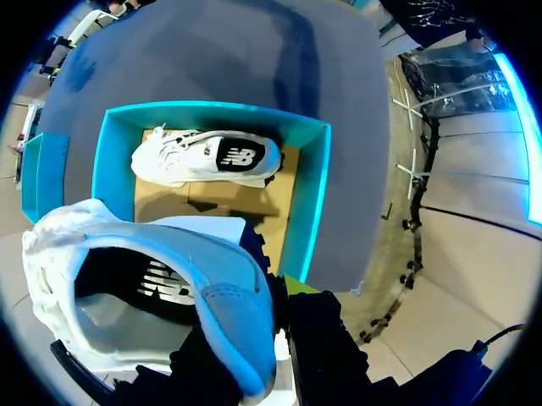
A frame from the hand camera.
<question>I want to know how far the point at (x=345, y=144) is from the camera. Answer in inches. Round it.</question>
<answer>14</answer>
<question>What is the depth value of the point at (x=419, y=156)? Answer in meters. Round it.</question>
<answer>1.20</answer>
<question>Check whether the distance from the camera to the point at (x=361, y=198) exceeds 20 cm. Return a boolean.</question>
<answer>True</answer>
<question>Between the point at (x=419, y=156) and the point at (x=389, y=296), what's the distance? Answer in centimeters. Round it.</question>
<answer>144</answer>
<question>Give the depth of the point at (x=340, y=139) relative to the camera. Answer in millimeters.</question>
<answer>358</answer>
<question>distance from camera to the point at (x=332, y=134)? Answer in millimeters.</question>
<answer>355</answer>
